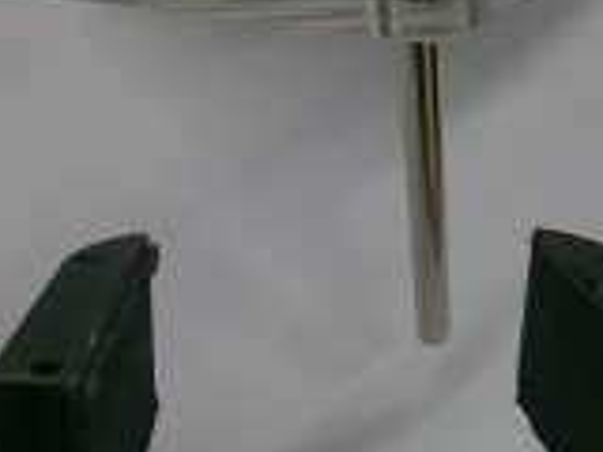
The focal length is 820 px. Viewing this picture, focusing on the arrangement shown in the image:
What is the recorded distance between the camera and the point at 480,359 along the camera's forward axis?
0.167 meters

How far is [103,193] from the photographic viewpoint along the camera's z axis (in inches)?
7.52

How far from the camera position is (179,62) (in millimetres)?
231

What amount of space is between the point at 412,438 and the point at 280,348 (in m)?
0.031

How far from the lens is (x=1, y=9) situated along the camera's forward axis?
0.240 meters

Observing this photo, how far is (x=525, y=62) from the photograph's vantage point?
0.247m

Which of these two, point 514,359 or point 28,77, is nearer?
point 514,359

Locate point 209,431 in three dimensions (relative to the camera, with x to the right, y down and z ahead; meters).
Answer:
(-0.017, 0.038, 0.149)

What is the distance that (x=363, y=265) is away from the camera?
0.600 ft

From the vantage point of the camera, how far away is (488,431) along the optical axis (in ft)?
0.509

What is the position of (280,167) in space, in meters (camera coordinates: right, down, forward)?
(-0.005, -0.014, 0.204)

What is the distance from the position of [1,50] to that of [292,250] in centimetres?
10.7

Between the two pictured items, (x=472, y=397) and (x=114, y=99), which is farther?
(x=114, y=99)

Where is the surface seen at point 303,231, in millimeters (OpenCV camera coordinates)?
(0, 1, 189)

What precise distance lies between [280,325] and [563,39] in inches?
5.76

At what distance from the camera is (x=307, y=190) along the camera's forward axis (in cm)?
19.9

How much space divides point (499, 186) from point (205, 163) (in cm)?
7.3

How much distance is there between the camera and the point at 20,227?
18.0 centimetres

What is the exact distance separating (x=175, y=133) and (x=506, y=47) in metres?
0.108
